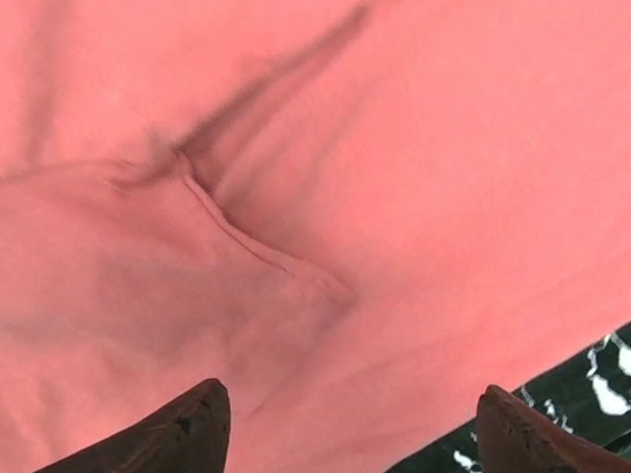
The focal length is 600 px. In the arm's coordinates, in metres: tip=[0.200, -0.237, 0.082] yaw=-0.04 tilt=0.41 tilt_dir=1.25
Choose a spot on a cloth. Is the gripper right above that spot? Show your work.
Cloth: at (328, 195)
Going straight down, the gripper lands at: (330, 288)
Offset right in the image ≈ 0.000 m
Offset up in the image ≈ 0.033 m
Image right, in the arm's axes = (cos(yaw), sin(yaw)) = (cos(-0.04), sin(-0.04)) = (0.999, -0.040)
Image up, in the arm's axes = (-sin(yaw), cos(yaw)) = (0.040, 0.999)
Move = offset right × image right + offset up × image up = 0.000 × (0.999, -0.040) + 0.033 × (0.040, 0.999) = (0.001, 0.033) m
Goal = tip + move = (0.200, -0.237) + (0.001, 0.033) = (0.201, -0.204) m
Length of the move = √(0.001² + 0.033²) = 0.033 m
Lined up (within 0.02 m)? 0.033 ≥ 0.02, so no
